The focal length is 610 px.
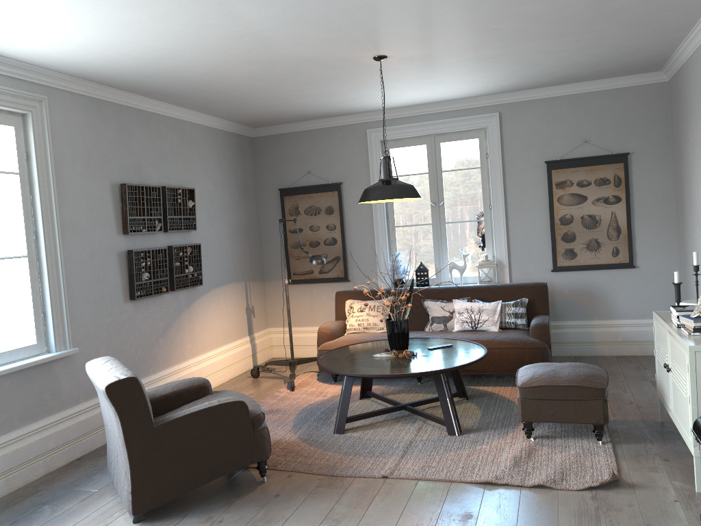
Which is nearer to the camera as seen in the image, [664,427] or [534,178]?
[664,427]

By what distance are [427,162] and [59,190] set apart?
148 inches

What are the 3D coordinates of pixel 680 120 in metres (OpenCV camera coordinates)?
(2.96, -1.24, 5.45)

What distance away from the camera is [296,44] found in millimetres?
4093

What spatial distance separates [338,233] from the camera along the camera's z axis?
6.94 metres

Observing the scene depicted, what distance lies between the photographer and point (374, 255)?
6.87 metres

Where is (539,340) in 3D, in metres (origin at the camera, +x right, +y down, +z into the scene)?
(1.63, 0.70, 5.23)

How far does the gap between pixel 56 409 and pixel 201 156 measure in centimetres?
290

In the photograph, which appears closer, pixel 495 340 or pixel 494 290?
pixel 495 340

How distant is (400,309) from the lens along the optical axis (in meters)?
4.62

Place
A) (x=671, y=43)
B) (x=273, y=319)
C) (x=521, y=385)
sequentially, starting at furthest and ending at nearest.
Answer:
(x=273, y=319) > (x=671, y=43) > (x=521, y=385)

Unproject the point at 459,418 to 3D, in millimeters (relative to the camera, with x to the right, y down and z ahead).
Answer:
(806, 1186, 4508)

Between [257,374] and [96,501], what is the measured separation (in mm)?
2796

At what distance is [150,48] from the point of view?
3.93m

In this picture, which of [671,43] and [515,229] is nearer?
[671,43]

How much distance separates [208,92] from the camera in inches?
205

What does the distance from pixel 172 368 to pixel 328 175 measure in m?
2.80

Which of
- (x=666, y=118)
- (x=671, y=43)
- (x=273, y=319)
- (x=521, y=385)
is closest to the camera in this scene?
(x=521, y=385)

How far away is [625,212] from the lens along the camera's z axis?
19.6 feet

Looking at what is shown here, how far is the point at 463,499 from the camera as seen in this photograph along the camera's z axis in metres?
3.22

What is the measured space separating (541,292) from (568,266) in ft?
2.18

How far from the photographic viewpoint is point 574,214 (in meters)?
6.13

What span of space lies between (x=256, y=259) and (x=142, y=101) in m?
2.46
